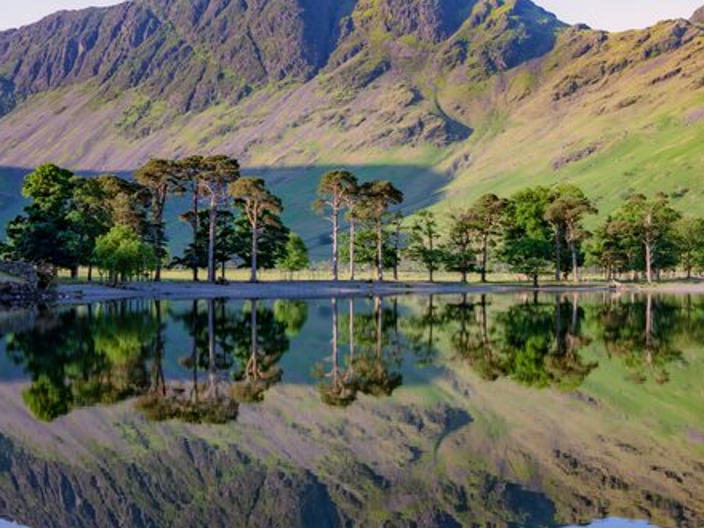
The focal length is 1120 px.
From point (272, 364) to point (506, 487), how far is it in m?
25.2

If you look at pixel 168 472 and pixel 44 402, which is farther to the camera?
pixel 44 402

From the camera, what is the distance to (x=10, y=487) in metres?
22.3

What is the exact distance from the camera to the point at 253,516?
18.6 m

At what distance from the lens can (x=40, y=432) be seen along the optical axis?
27929mm

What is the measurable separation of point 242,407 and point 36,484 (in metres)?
9.54

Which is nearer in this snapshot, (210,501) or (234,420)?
(210,501)

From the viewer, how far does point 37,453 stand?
25377 millimetres

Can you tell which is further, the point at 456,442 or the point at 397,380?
the point at 397,380

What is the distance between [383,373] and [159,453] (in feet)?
54.6

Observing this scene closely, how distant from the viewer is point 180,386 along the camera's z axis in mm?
36889

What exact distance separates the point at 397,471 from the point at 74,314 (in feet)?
218

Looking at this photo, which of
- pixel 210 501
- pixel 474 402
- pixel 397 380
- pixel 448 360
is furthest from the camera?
pixel 448 360

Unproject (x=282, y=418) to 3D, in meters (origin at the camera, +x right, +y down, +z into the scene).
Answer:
(-1.66, 3.91, 29.27)

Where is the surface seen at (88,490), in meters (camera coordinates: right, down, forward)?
(-4.61, 4.09, 21.59)

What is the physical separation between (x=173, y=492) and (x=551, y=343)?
3533cm

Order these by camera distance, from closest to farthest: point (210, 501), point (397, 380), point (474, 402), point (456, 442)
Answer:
1. point (210, 501)
2. point (456, 442)
3. point (474, 402)
4. point (397, 380)

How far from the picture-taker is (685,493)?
19092 millimetres

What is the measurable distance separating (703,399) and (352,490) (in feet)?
47.5

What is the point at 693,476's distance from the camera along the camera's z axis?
20.5 metres

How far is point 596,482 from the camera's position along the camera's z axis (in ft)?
66.4

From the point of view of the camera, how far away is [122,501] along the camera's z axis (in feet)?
67.4

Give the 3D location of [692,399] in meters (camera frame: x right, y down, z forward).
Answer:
(9.60, 3.88, 30.86)
